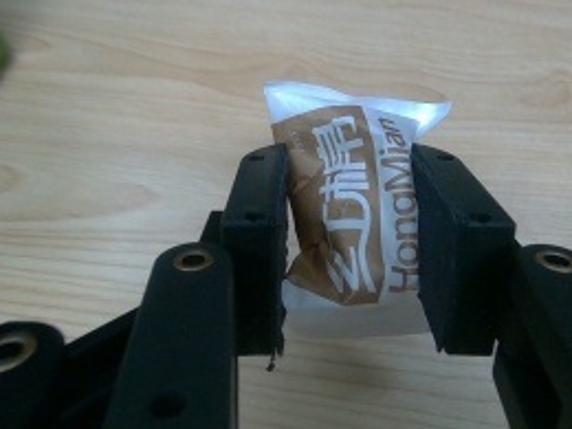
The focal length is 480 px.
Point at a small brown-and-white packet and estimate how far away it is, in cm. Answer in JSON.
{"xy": [348, 135], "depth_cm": 9.3}
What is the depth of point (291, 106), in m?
0.10
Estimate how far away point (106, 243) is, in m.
0.15
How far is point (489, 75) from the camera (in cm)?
18.7
